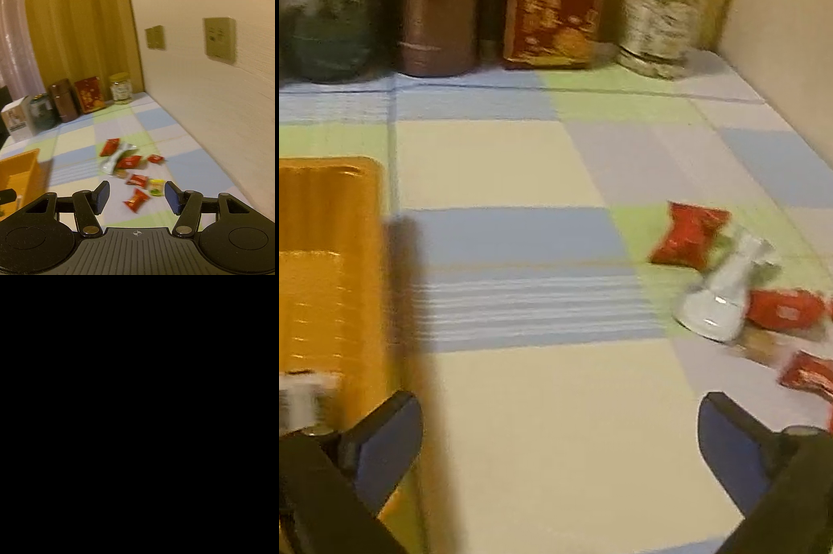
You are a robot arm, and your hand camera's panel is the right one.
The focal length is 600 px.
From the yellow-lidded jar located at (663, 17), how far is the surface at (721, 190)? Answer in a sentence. The yellow-lidded jar located at (663, 17) and the surface at (721, 190) sit about 260 mm from each other.
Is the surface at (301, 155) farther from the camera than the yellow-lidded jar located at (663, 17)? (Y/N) N
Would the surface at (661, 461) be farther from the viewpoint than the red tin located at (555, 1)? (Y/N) N
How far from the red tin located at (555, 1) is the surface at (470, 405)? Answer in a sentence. As the crow flies, the surface at (470, 405) to the red tin located at (555, 1) is 487 mm.
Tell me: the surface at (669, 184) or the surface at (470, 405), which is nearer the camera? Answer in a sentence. In the comparison between the surface at (669, 184) and the surface at (470, 405), the closer to the camera is the surface at (470, 405).
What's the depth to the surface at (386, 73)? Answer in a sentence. The surface at (386, 73) sits 648 mm from the camera.
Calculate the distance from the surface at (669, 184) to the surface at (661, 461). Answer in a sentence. The distance separating the surface at (669, 184) and the surface at (661, 461) is roughly 297 mm.
